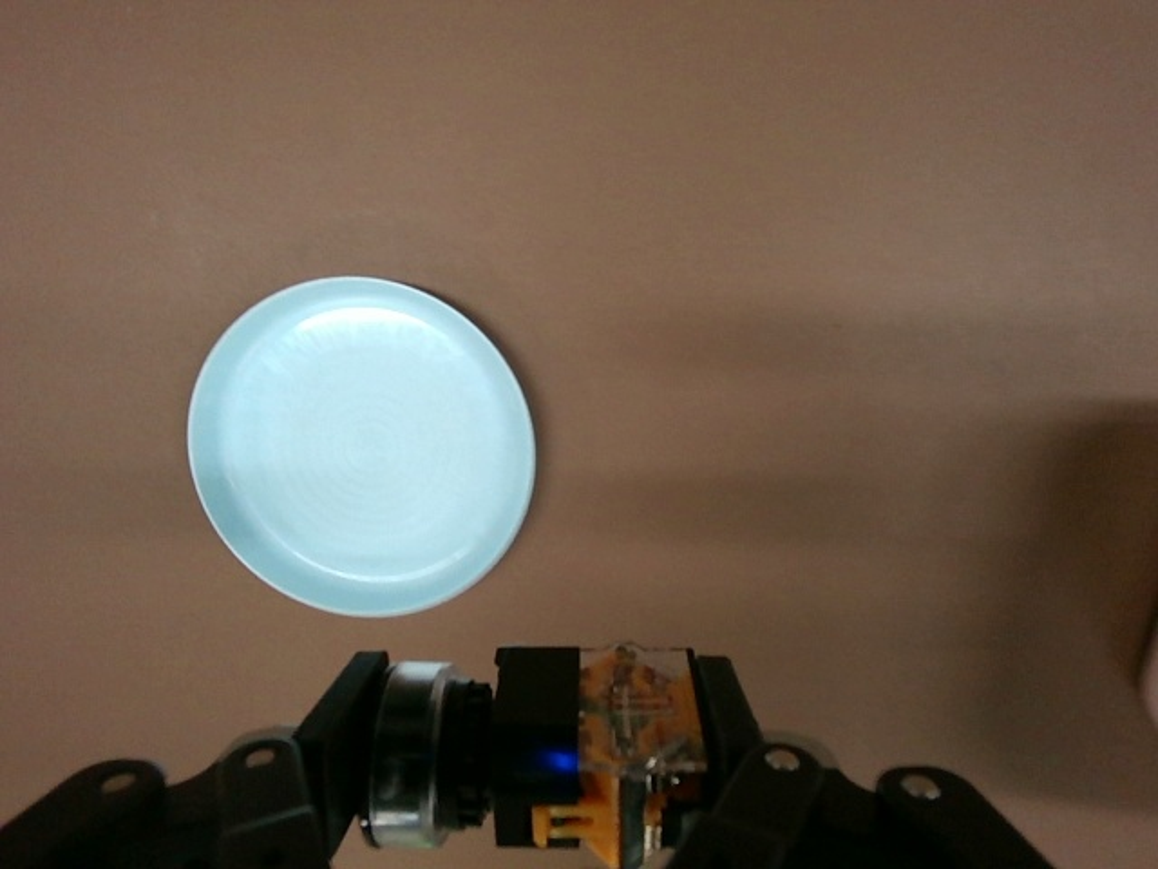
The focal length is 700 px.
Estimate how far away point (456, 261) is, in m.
0.372
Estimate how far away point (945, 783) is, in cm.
10.2
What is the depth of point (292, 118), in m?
0.357
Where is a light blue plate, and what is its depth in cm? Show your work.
Location: (364, 435)
Opposite edges: (189, 446), (532, 446)
Span in pixels = 532 − 189 = 343 px
True span ≈ 18.3 cm
Depth = focal length × true span ÷ span in pixels = 700 × 18.3 ÷ 343 = 37.3 cm
